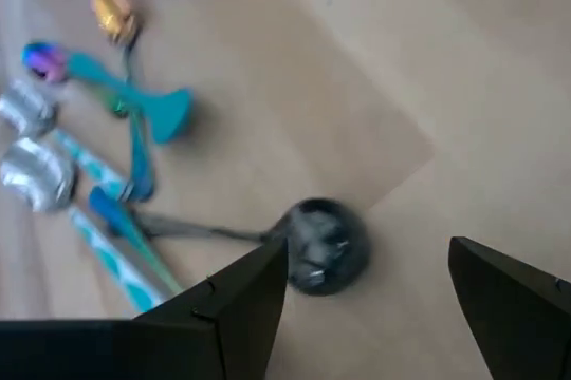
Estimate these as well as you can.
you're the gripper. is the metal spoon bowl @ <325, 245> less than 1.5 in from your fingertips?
Yes.
